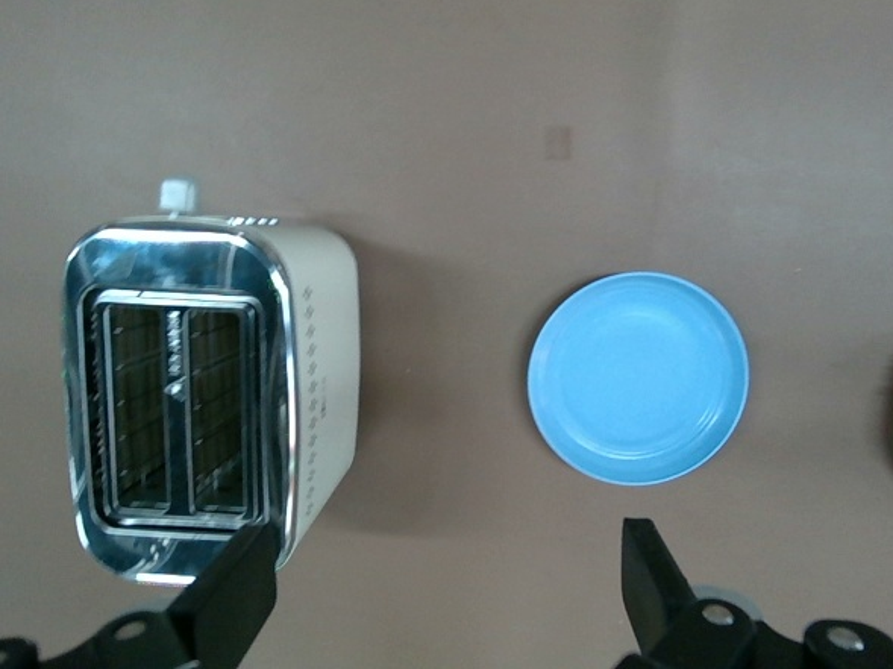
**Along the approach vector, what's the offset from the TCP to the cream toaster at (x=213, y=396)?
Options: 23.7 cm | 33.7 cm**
23.7 cm

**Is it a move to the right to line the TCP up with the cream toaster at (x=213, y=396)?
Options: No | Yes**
No

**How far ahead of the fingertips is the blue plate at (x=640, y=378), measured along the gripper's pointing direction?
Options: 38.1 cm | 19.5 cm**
38.1 cm

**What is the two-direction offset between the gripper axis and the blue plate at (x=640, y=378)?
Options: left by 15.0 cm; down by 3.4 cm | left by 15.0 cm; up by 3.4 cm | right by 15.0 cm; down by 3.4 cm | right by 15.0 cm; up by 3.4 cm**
right by 15.0 cm; down by 3.4 cm

